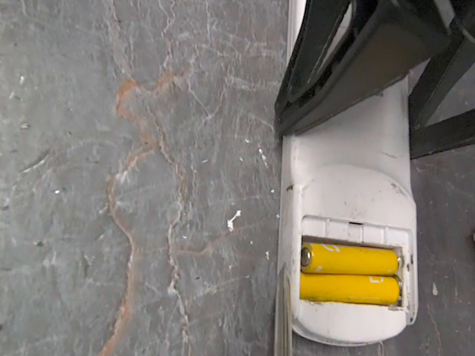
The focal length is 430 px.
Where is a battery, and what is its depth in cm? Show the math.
Position in the image: (324, 259)
Opposite edges: (300, 257), (398, 264)
Apparent size = sqrt((398 - 300)^2 + (264 - 257)^2) = 98 px
Physical size ≈ 3.9 cm
Depth = focal length * physical size / apparent size = 430 * 3.9 / 98 = 17.1 cm
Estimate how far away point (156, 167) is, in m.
0.153
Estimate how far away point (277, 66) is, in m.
0.184
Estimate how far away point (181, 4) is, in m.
0.169
